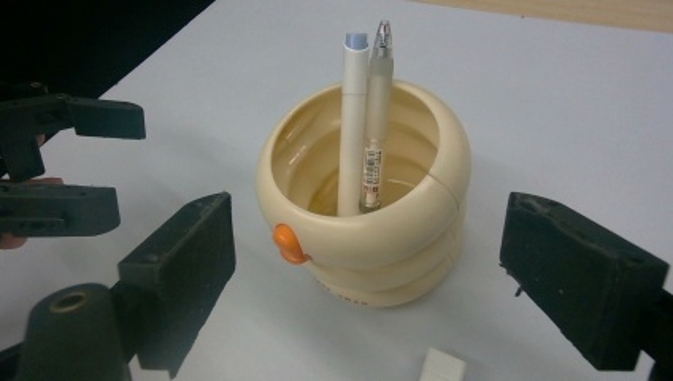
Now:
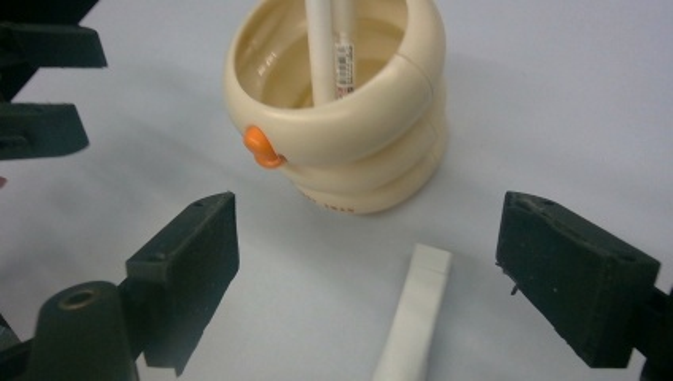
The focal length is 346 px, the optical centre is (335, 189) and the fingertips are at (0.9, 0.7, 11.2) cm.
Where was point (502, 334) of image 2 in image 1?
out of view
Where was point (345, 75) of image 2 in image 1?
[372, 176]
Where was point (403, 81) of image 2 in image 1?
[432, 200]
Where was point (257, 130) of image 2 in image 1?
[288, 230]
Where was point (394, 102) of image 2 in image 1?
[422, 219]
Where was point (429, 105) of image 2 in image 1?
[453, 219]
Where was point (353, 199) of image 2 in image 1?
[368, 294]
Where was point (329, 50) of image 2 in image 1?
[359, 153]
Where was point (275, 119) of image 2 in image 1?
[304, 220]
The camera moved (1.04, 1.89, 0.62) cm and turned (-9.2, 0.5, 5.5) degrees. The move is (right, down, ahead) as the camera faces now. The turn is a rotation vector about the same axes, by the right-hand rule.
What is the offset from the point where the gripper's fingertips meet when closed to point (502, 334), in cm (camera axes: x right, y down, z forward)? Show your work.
In image 1: out of view, so can't triangulate
Depth by eye ≈ 16.8 cm
Right of the camera = (x - centre x) × depth / focal length = (502 - 335) × 16.8 / 346 = 8.1 cm
Down from the camera = (y - centre y) × depth / focal length = (334 - 189) × 16.8 / 346 = 7.0 cm
From the fingertips = (right, down, depth) - fingertips = (8.1, 7.0, 16.8) - (0.9, 0.7, 11.2) = (7.2, 6.3, 5.6) cm
Between the fingers? no
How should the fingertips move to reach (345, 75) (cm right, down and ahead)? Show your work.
In image 1: (372, 176)
Lens distortion: small
Without the rotation = (372, 176) rotated by (9.2, -0.5, -5.5) degrees = (366, 116)
Disparity in y = 116 - 75 = 41 px
Pixels from centre = 116 - 189 = -73 px
Depth = (focal length × move down - pixels from centre × move ahead) / disparity = (346 × 1.89 - (-73) × 0.62) / 41 = (653.94 - (-45.26)) / 41 = 699.2 / 41 = 17.1 cm
Right of the camera = (x - centre x) × depth / focal length = (345 - 335) × 17.1 / 346 = 0.5 cm
Down from the camera = (y - centre y) × depth / focal length = (75 - 189) × 17.1 / 346 = -5.6 cm
From the fingertips = (right, down, depth) - fingertips = (0.5, -5.6, 17.1) - (0.9, 0.7, 11.2) = (-0.4, -6.3, 5.9) cm
Between the fingers? no
